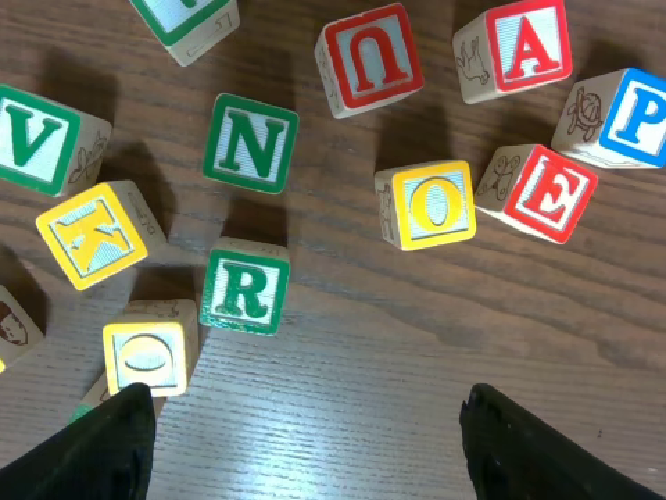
**Question:** I need the width of the yellow block @ <433, 186>. Reply in plain English.
**Answer:** Just about 29 mm.

**Question:** I want to know how far the red-framed cube @ <514, 57> is from the camera. Reply in plain English.
**Answer:** The depth is 161 mm.

**Question:** Depth estimate for the yellow block @ <433, 186>, please. Reply in plain English.
**Answer:** About 167 mm from the camera.

